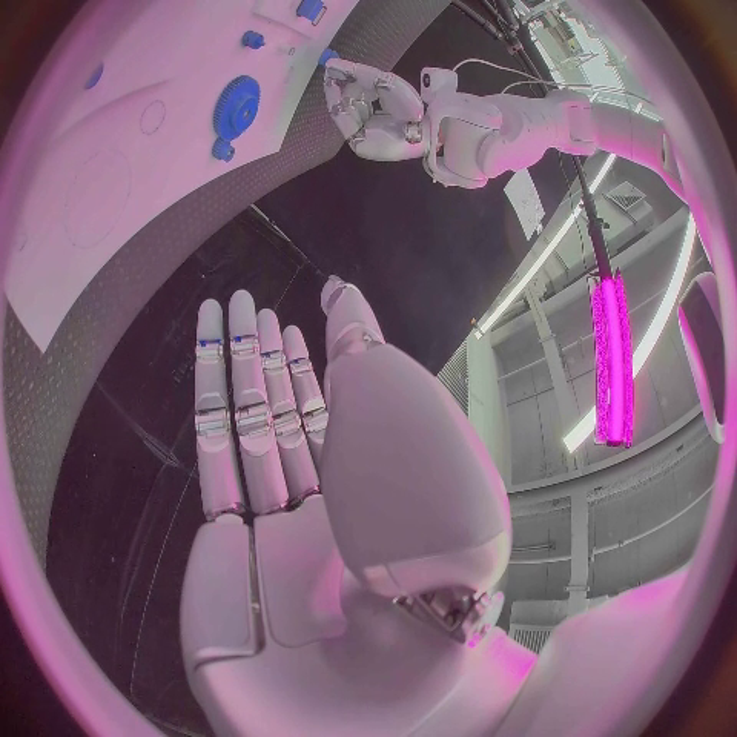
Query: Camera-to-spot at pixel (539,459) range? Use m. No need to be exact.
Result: About 1.9m
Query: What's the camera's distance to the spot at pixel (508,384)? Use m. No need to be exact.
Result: About 2.5m
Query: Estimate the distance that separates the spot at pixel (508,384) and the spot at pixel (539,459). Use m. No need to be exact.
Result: About 0.9m
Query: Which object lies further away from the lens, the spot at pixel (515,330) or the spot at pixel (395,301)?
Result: The spot at pixel (515,330)
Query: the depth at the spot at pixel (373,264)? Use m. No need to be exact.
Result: About 1.0m
